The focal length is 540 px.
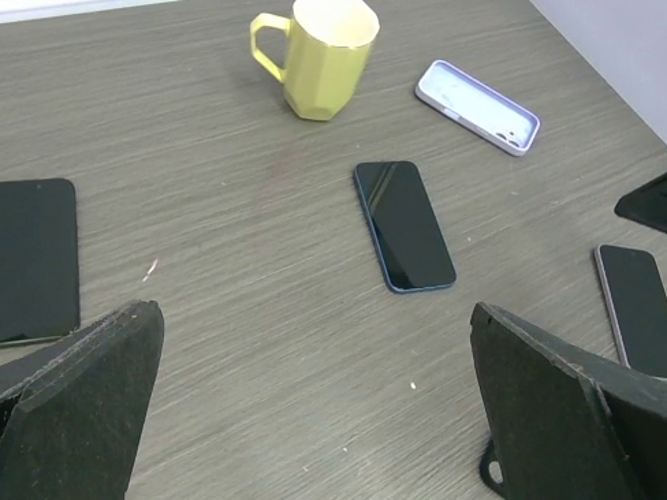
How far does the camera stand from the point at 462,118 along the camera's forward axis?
0.63m

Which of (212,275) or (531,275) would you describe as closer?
(212,275)

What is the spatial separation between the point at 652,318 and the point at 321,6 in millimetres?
452

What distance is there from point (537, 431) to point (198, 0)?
25.95 inches

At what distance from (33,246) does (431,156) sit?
399 millimetres

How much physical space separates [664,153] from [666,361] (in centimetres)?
31.8

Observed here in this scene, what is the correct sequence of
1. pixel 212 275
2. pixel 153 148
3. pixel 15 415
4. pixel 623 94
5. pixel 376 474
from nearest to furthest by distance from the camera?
pixel 15 415 < pixel 376 474 < pixel 212 275 < pixel 153 148 < pixel 623 94

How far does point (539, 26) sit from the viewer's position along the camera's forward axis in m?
0.79

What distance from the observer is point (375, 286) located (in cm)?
48.9

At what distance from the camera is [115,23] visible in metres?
0.58

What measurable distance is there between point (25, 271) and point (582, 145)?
2.047ft

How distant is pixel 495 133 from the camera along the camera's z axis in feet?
2.06

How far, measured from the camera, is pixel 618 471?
7.8 cm

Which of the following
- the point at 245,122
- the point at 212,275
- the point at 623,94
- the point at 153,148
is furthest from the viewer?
the point at 623,94

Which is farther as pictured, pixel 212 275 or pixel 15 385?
pixel 212 275

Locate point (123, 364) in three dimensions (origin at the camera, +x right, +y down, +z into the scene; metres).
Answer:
(-0.048, 0.026, 0.121)

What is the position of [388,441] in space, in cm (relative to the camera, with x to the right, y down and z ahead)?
(4.3, 15.0, 41.8)

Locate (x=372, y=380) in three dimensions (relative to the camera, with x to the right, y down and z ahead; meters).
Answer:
(0.032, 0.107, 0.441)

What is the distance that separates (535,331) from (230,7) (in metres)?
0.63

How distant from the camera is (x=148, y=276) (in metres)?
0.44

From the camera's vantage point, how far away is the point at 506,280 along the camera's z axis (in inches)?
20.77

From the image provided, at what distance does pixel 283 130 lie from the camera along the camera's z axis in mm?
560
